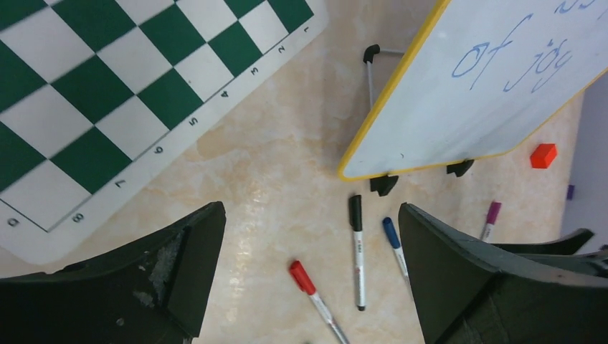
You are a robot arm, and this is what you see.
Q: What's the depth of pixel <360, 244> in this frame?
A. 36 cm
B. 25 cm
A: A
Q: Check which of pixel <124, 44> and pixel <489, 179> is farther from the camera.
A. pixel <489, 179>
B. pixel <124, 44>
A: A
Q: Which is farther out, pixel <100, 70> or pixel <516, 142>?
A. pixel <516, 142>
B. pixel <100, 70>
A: A
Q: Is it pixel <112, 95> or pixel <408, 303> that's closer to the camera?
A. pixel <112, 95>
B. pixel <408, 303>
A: A
